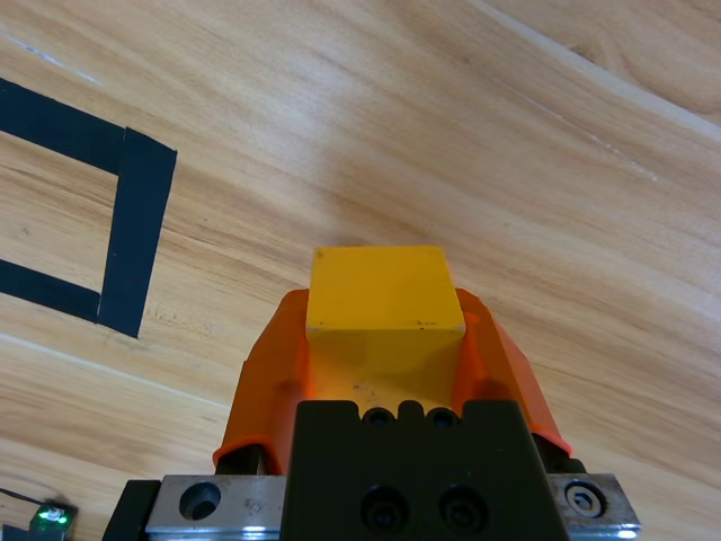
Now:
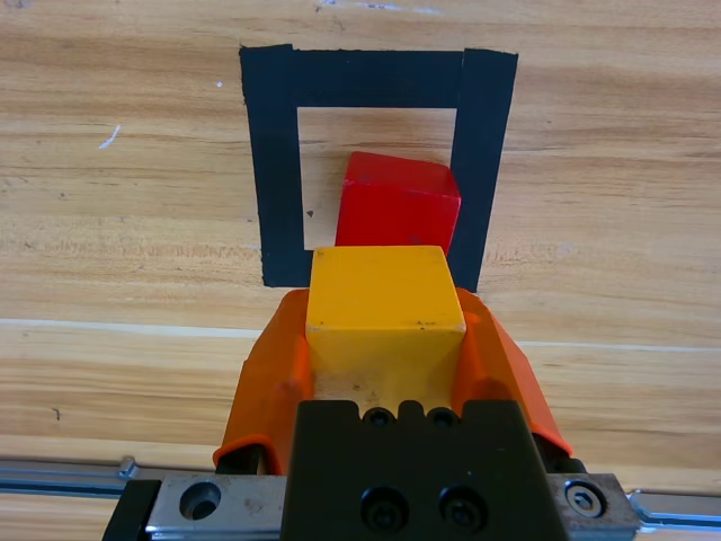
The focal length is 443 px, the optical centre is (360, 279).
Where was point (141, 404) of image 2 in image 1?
out of view
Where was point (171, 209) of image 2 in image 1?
out of view
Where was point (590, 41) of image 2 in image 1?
[243, 166]
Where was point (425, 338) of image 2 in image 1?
moved
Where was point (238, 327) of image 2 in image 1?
out of view
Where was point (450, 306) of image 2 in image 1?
moved
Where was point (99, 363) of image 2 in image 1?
out of view
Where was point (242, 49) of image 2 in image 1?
out of view
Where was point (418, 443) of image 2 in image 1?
on the gripper
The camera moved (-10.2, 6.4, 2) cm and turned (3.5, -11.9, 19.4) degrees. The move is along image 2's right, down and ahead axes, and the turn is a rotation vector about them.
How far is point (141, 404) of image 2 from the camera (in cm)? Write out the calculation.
Match in image 1: out of view, so can't triangulate
Depth ≈ 25.9 cm
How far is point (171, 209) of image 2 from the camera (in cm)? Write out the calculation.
Match in image 1: out of view, so can't triangulate
Depth ≈ 19.6 cm
